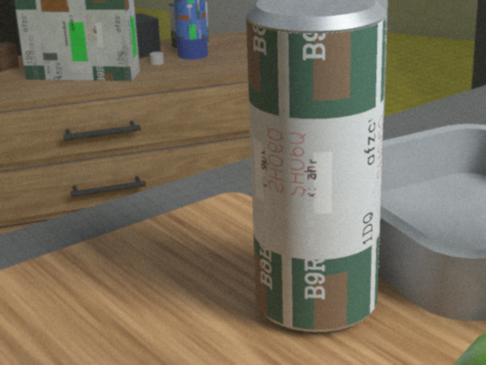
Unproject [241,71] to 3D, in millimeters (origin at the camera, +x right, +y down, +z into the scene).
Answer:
(-2, -203, 1640)

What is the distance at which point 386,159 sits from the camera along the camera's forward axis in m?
0.482

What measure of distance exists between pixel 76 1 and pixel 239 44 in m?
0.379

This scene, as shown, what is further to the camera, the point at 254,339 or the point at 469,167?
the point at 469,167

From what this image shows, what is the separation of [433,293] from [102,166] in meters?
1.277

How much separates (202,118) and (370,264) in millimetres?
1277

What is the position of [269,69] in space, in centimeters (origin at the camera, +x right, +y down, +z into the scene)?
(1.0, -4.2, 32.8)

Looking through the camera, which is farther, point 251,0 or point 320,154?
point 251,0

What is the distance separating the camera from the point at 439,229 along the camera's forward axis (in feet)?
1.467

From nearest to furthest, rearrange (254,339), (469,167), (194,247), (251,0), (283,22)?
(283,22)
(254,339)
(194,247)
(469,167)
(251,0)

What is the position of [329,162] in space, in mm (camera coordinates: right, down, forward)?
(32, -8, 336)

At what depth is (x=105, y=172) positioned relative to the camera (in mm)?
1614

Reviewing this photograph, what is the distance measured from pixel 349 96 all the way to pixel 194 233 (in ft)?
0.518

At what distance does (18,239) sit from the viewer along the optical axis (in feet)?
1.511

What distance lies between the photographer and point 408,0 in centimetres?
386.0

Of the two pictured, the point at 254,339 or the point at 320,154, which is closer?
the point at 320,154

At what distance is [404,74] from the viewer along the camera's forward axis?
3.405 m

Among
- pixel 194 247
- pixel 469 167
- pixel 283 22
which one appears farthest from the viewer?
pixel 469 167

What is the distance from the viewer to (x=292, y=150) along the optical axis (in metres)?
0.336

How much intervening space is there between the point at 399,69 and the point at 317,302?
10.466 ft

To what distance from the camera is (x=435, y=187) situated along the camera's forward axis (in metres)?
0.493

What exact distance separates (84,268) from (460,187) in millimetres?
209

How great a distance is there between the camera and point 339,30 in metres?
0.316
